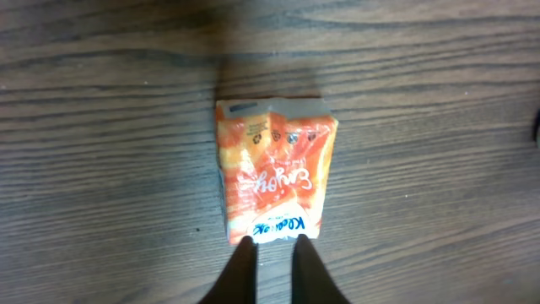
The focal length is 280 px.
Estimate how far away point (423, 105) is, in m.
0.147
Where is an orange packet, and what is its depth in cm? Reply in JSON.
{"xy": [276, 131], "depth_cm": 11.7}
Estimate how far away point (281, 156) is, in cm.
12.2
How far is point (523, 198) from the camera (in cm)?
20.3
